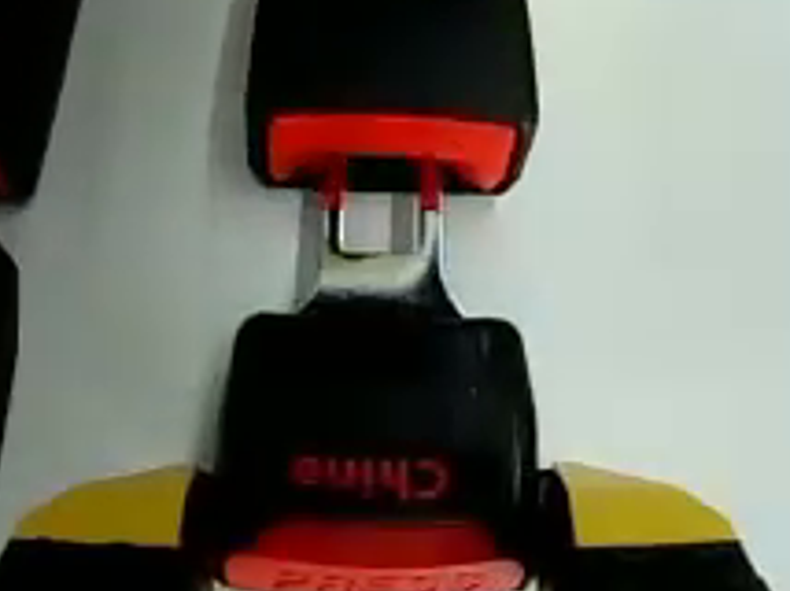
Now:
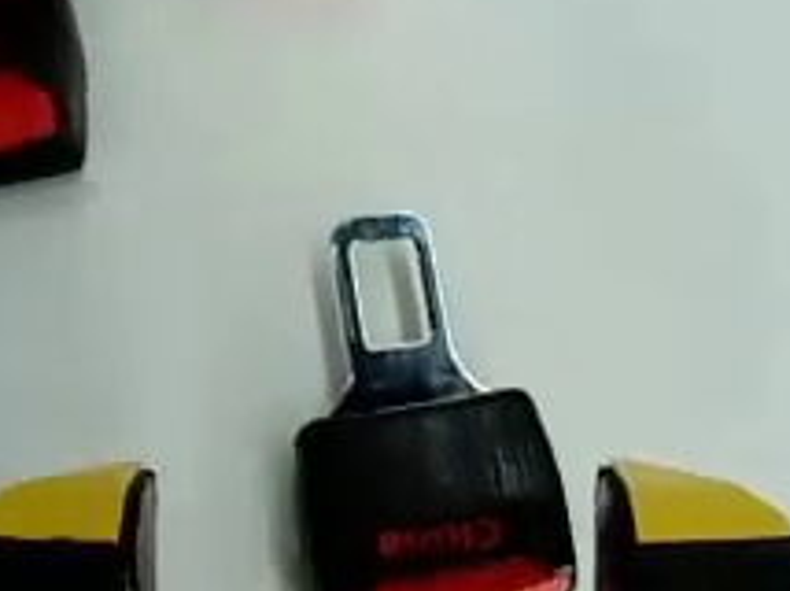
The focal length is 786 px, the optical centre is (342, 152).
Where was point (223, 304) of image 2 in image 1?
out of view
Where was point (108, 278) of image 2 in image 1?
out of view
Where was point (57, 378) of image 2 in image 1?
out of view
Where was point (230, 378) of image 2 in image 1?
out of view
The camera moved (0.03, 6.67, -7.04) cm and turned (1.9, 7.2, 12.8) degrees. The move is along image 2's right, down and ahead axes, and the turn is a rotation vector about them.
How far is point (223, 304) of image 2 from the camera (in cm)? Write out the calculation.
Match in image 1: out of view, so can't triangulate
Depth by eye: about 17.8 cm
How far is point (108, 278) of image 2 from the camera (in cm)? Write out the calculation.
Match in image 1: out of view, so can't triangulate
Depth by eye: about 17.8 cm
